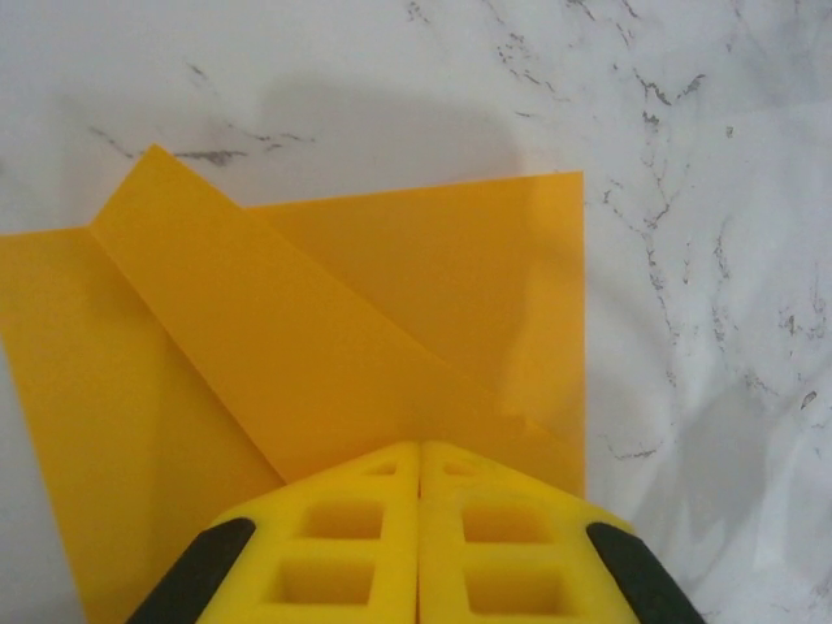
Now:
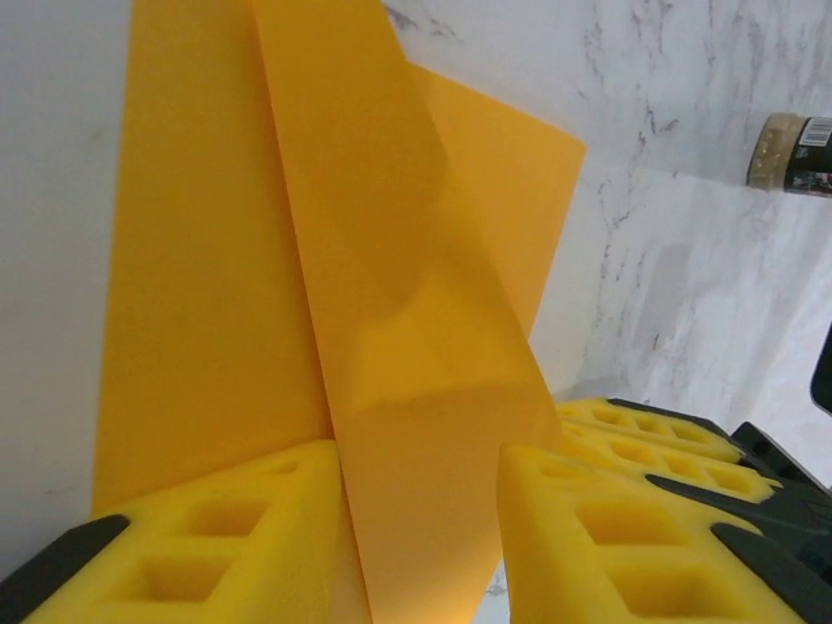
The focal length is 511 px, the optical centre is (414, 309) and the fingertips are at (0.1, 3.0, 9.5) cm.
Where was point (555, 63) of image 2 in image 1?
[466, 100]
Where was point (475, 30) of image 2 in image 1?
[326, 121]
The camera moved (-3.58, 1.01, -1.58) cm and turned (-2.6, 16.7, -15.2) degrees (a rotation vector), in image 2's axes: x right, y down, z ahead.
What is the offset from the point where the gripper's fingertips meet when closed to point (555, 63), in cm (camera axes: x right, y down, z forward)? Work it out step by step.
Same point in image 1: (466, 100)
Lens distortion: small
Corrected for the turn = (466, 100) rotated by (2.6, -16.7, 15.2) degrees = (375, 75)
Disparity in x = 375 - 555 = -180 px
Pixels from centre = 375 - 414 = -39 px
Depth = (focal length * move right - pixels from centre * move ahead) / disparity = (511 * (-3.58) - (-39) * (-1.58)) / (-180) = (-1829.38 - 61.62) / (-180) = -1891 / (-180) = 10.5 cm
Right of the camera = (x - centre x) * depth / focal length = (555 - 414) * 10.5 / 511 = 2.9 cm
Down from the camera = (y - centre y) * depth / focal length = (63 - 309) * 10.5 / 511 = -5.1 cm
From the fingertips = (right, down, depth) - fingertips = (2.9, -5.1, 10.5) - (0.1, 3.0, 9.5) = (2.8, -8.1, 1.0) cm
Between the fingers? no
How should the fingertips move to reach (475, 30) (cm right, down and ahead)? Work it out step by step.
Same point in image 1: (326, 121)
Lens distortion: small
Corrected for the turn = (326, 121) rotated by (2.6, -16.7, 15.2) degrees = (222, 38)
Disparity in x = 222 - 475 = -253 px
Pixels from centre = 222 - 414 = -192 px
Depth = (focal length * move right - pixels from centre * move ahead) / disparity = (511 * (-3.58) - (-192) * (-1.58)) / (-253) = (-1829.38 - 303.36) / (-253) = -2132.74 / (-253) = 8.4 cm
Right of the camera = (x - centre x) * depth / focal length = (475 - 414) * 8.4 / 511 = 1.0 cm
Down from the camera = (y - centre y) * depth / focal length = (30 - 309) * 8.4 / 511 = -4.6 cm
From the fingertips = (right, down, depth) - fingertips = (1.0, -4.6, 8.4) - (0.1, 3.0, 9.5) = (0.9, -7.6, -1.1) cm
Between the fingers? no
